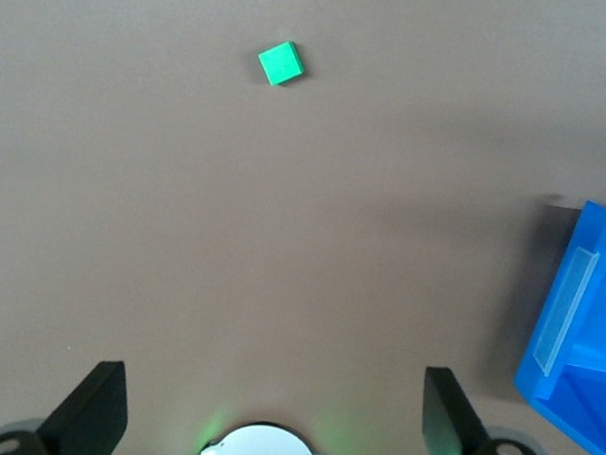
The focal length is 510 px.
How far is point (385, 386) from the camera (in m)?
0.665
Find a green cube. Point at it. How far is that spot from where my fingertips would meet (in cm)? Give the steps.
Where the fingertips would meet: pixel (275, 398), depth ≈ 16.4 cm
Green cube: pixel (281, 60), depth ≈ 51.7 cm
Ahead = object depth − fingertip depth = 51.7 − 16.4 = 35.3 cm
Right of the fingertips ≈ -1.6 cm
Down from the fingertips ≈ -21.1 cm
Total distance = √(ahead² + right² + down²) = √(35.3² + (-1.6)² + (-21.1)²) = 41.2 cm
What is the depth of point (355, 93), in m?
0.551
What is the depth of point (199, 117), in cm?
57.4
